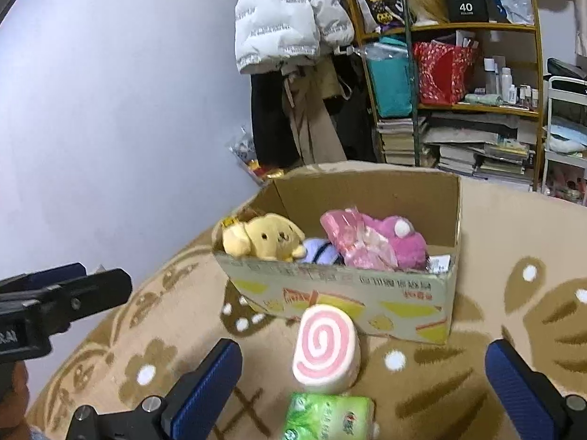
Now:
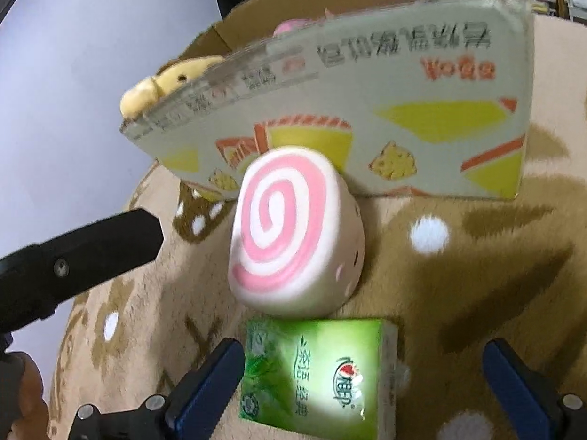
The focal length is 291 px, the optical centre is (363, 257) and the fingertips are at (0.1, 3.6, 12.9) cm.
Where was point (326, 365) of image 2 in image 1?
[340, 415]
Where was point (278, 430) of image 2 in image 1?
out of view
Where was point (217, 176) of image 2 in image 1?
[272, 301]
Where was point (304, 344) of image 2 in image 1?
[328, 405]
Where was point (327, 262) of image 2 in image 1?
[346, 369]
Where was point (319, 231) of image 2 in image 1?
[345, 354]
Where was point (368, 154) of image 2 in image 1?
[369, 317]
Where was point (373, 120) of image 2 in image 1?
[376, 304]
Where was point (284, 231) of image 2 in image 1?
[327, 351]
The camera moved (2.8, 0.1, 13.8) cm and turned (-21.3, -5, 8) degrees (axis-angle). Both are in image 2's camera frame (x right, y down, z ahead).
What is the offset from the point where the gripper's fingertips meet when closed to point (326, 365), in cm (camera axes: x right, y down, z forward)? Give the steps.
Match in image 1: (340, 415)
Lens distortion: too large to triangulate
Depth by eye: about 11.0 cm
Right of the camera: about -1.5 cm
Down from the camera: about 4.3 cm
From the fingertips = (right, down, depth) - fingertips = (-1.5, 4.3, 11.0) - (0.1, 3.6, 12.9) = (-1.6, 0.7, -1.9) cm
Between the fingers? yes
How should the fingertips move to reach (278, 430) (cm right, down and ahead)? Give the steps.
Match in image 1: out of view, so can't triangulate
Depth by eye: about 13.2 cm
Right of the camera: about -4.6 cm
Down from the camera: about 9.3 cm
From the fingertips = (right, down, depth) - fingertips = (-4.6, 9.3, 13.2) - (0.1, 3.6, 12.9) = (-4.7, 5.7, 0.3) cm
Between the fingers? no
